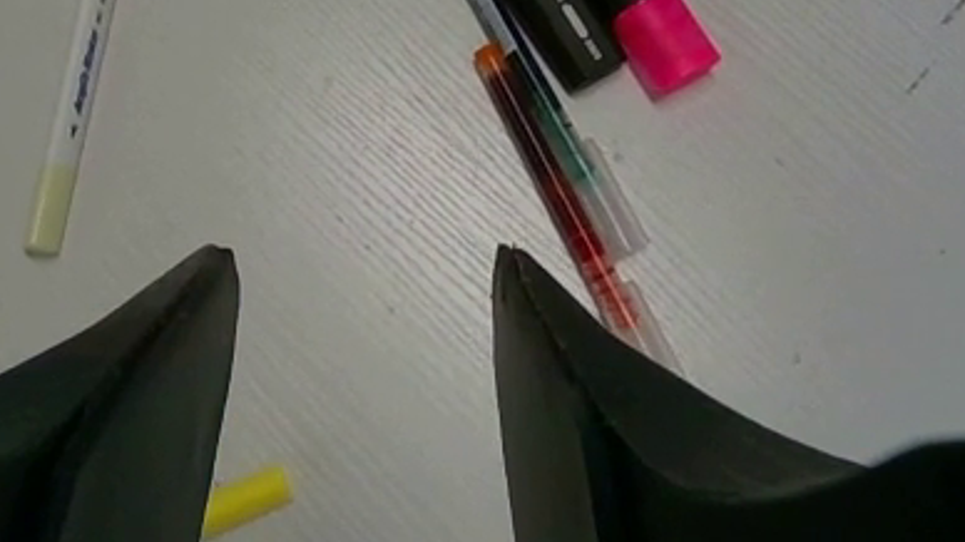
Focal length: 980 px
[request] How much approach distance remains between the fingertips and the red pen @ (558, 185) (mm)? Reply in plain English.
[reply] The fingertips would draw even with the red pen @ (558, 185) after a forward move of 128 mm.
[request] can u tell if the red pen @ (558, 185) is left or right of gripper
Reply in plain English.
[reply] The side of the gripper that the red pen @ (558, 185) is on is the right.
